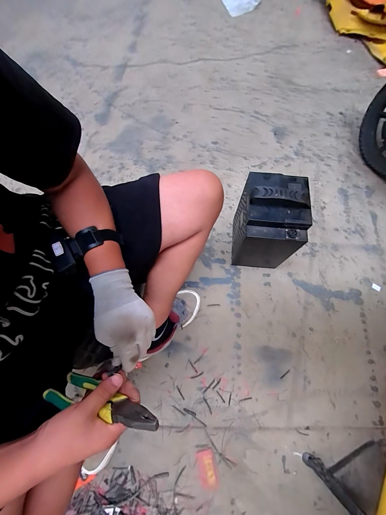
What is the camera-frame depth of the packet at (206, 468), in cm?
59.2
